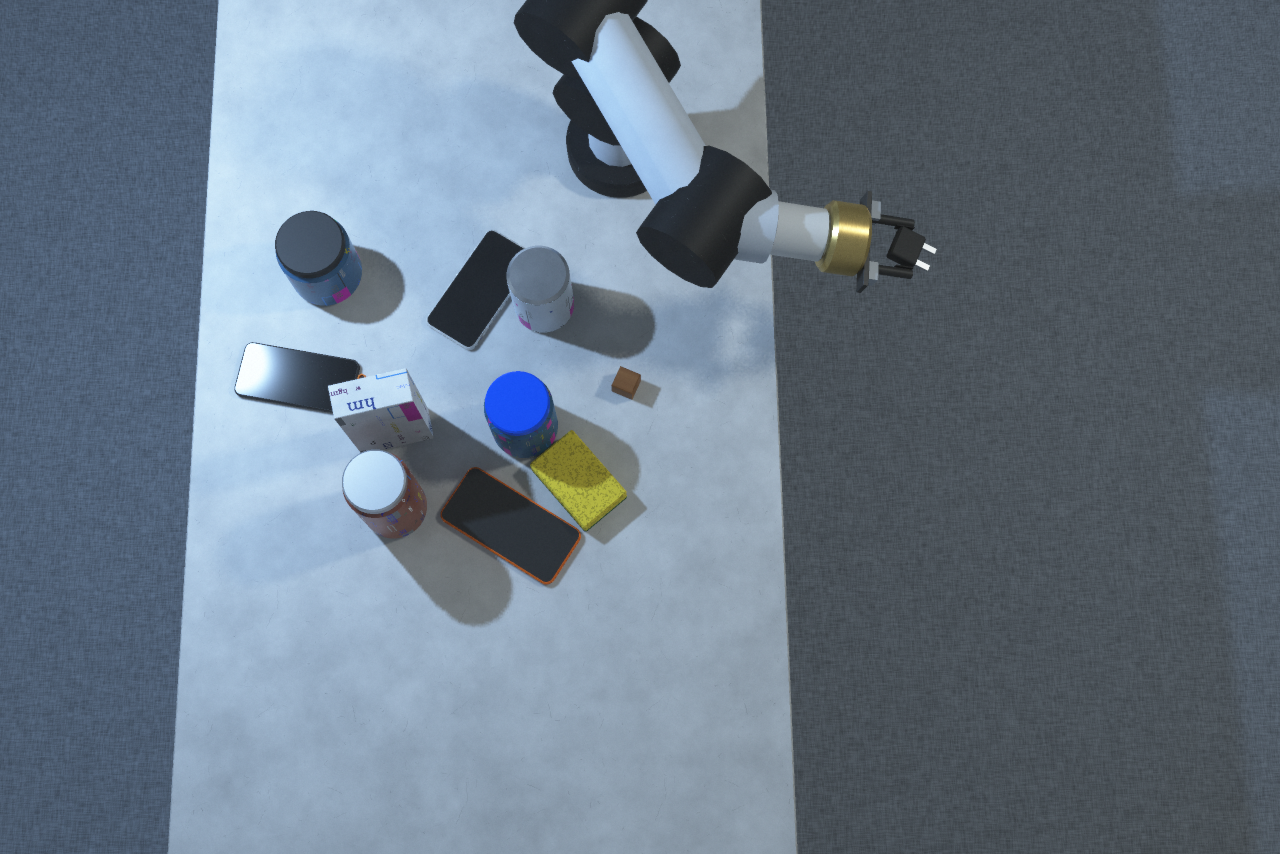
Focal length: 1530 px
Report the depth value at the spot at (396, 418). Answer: 1.73 m
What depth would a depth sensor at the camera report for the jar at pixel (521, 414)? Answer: 1.73 m
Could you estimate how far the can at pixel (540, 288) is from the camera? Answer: 1.78 m
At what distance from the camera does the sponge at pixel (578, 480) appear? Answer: 1.80 m
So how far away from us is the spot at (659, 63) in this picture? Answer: 1.73 m
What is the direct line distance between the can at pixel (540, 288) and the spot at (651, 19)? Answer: 0.44 m
